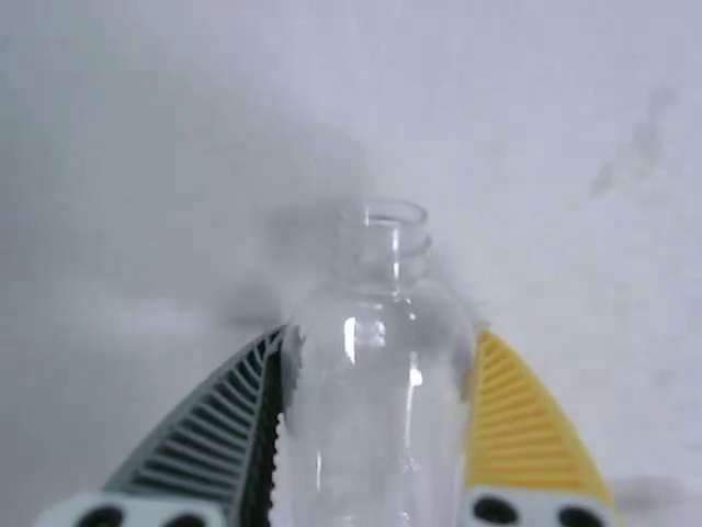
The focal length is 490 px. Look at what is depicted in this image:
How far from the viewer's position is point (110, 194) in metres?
0.13

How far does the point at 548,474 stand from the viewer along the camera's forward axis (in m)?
0.10

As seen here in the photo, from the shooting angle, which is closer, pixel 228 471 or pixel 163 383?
pixel 228 471

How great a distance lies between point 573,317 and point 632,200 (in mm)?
36

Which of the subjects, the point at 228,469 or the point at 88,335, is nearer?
the point at 228,469

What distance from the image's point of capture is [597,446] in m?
0.16

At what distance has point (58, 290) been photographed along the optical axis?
0.14 metres

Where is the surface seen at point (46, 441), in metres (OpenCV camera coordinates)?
(-0.103, 0.060, 0.166)

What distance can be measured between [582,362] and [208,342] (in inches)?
4.42

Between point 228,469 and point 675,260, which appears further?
point 675,260

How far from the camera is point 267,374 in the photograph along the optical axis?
0.13 meters

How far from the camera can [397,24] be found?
0.11m

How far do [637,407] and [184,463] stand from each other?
0.444 feet

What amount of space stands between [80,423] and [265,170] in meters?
0.11

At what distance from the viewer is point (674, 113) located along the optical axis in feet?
0.39

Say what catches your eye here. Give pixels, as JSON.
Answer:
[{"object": "clear bottle", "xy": [378, 351]}]

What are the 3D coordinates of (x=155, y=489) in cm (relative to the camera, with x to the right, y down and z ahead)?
(-3.7, 4.2, 9.3)

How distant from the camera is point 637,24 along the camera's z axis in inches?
4.37
